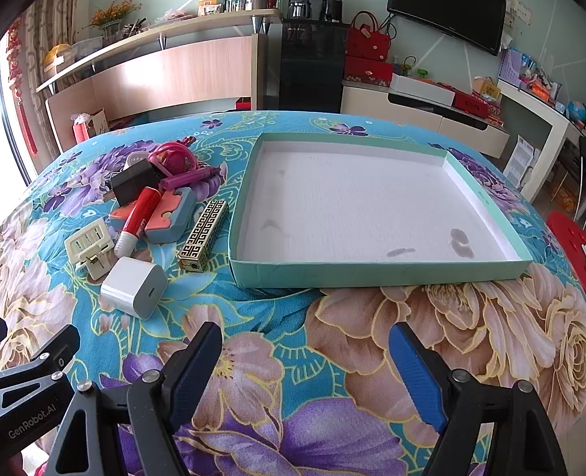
[request] Judge whether the wooden counter at (173, 71) lies more than 50 cm away from the camera.
[reply] Yep.
[request] Point to the red tube, then give the depth in centimeters.
[reply] (137, 217), 21 cm
[request] Estimate the distance from the camera to the shallow teal box lid at (379, 272). Roughly is fine. Use a full sentence.
[reply] The shallow teal box lid at (379, 272) has a depth from the camera of 17 cm.
[request] At which pixel can you see the black adapter, and how far away, in centimeters?
[reply] (134, 180), 22 cm
[request] Point to the dark cabinet.
[reply] (311, 66)
